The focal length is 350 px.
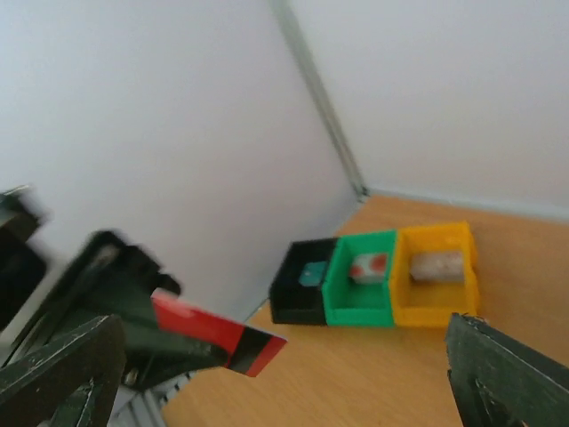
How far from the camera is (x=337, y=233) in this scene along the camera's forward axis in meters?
0.872

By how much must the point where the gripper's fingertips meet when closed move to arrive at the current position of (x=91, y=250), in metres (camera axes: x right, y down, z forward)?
(-0.113, -0.011, 0.109)

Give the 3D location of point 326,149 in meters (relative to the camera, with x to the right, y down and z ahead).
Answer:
(0.118, -0.161, 0.924)

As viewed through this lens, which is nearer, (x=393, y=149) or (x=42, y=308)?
(x=42, y=308)

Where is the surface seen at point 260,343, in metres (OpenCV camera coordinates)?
(-0.009, 0.056, 0.148)

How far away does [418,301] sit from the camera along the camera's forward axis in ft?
1.973

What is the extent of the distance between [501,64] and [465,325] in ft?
1.934

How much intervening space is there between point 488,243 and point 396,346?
260 millimetres

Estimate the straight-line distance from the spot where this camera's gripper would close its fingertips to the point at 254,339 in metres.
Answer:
0.056

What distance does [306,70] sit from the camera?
836 millimetres

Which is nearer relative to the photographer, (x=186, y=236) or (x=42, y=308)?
(x=42, y=308)

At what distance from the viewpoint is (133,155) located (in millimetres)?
654

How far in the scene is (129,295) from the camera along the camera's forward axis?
0.572ft

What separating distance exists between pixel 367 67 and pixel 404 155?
219mm

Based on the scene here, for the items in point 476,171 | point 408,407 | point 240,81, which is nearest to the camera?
point 408,407

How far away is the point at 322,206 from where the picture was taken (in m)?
0.945

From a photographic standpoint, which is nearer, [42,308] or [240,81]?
[42,308]

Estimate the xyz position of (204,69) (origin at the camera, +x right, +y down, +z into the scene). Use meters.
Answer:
(-0.157, -0.285, 0.704)

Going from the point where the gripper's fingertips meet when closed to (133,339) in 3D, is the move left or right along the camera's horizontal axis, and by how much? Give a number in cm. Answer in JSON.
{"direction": "left", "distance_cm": 6.9}

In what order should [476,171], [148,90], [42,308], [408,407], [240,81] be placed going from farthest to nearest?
[240,81] > [476,171] > [148,90] > [408,407] > [42,308]

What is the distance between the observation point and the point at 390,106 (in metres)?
0.740

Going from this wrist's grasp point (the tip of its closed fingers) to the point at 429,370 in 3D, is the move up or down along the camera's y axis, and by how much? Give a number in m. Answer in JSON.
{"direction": "down", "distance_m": 0.197}

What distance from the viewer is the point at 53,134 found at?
1.895ft

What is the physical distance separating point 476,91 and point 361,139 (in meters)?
0.324

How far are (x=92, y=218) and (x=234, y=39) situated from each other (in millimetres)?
457

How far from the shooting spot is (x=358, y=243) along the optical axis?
0.705m

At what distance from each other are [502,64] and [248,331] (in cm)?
59.0
